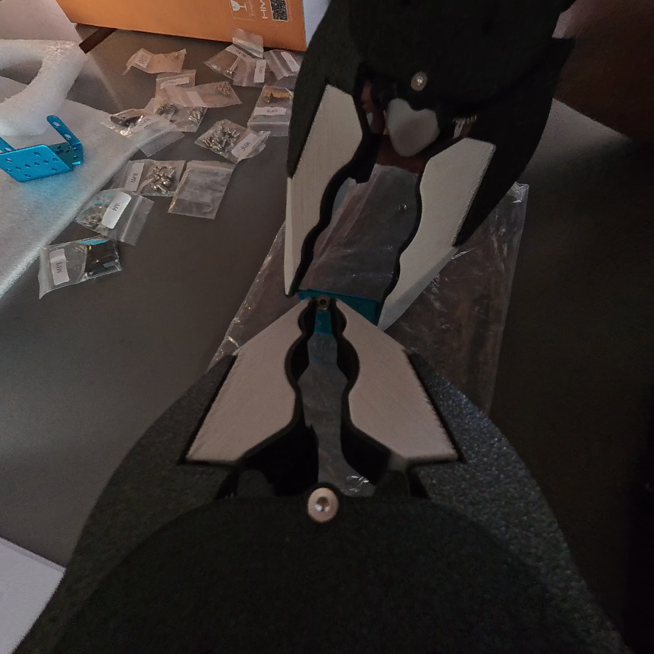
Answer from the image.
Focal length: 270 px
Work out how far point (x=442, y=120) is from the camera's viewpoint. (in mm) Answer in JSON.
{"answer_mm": 114}
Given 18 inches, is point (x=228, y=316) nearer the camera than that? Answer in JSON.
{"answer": true}
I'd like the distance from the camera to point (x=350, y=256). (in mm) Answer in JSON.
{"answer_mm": 207}
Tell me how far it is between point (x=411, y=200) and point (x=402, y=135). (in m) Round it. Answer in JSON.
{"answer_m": 0.09}
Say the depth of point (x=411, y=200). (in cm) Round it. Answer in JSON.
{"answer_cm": 22}
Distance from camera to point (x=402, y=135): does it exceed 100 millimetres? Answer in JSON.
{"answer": true}
